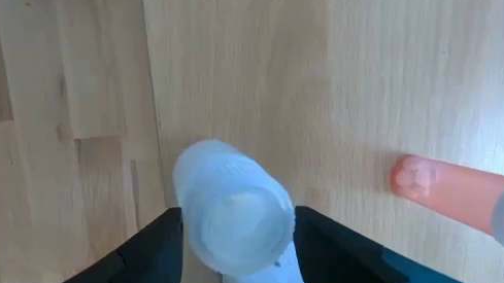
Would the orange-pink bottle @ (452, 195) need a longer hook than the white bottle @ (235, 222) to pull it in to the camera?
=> yes
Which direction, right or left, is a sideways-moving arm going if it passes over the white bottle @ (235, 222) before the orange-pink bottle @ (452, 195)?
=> right
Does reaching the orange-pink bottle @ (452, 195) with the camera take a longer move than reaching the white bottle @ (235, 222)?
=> yes
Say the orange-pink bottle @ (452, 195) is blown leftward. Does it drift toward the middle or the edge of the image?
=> the middle
